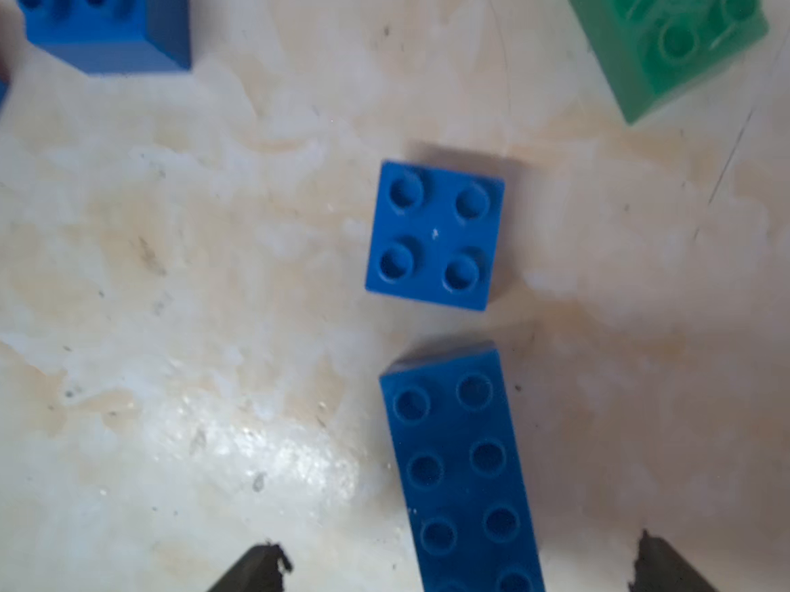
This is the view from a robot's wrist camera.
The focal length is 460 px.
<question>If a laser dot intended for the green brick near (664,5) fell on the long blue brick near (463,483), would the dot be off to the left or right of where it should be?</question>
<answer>left</answer>
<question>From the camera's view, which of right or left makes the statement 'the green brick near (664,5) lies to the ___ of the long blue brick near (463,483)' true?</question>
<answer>right</answer>
